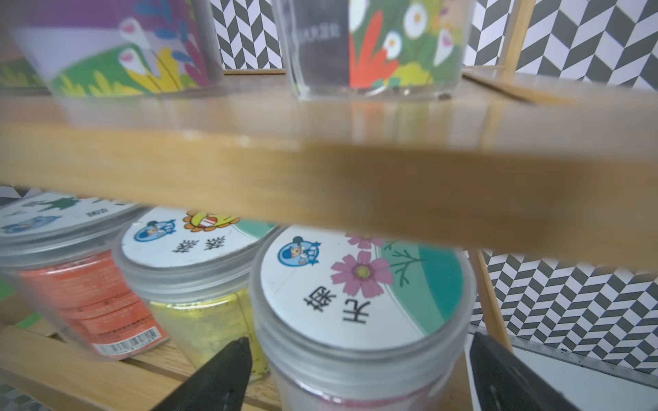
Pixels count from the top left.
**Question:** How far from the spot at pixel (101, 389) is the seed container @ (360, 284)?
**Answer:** 17.4 cm or so.

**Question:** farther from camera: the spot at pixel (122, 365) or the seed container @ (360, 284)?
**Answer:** The spot at pixel (122, 365) is the farther one.

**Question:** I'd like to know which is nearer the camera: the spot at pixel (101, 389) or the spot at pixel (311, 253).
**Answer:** The spot at pixel (311, 253) is nearer the lens.

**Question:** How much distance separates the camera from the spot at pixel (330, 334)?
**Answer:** Approximately 6.7 cm.

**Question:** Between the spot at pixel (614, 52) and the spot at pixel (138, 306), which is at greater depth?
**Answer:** It would be the spot at pixel (614, 52).

